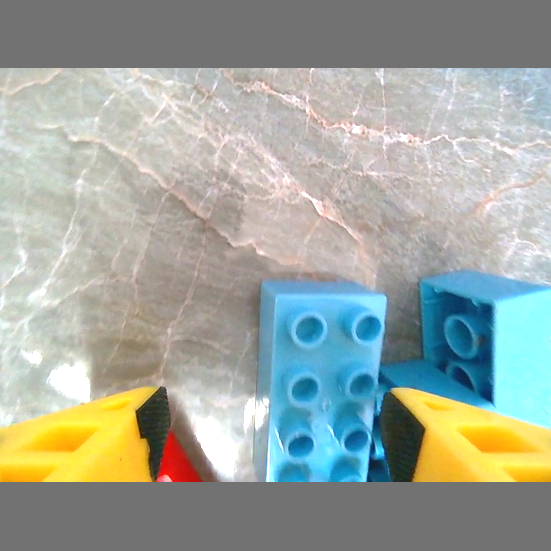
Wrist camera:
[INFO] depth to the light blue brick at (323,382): 3.7 inches
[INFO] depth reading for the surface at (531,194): 4.8 inches
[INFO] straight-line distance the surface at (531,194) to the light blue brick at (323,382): 4.0 inches
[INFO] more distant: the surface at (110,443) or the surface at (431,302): the surface at (431,302)
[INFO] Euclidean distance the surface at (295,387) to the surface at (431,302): 2.3 inches
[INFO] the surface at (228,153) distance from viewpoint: 3.8 inches
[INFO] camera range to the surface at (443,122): 4.3 inches
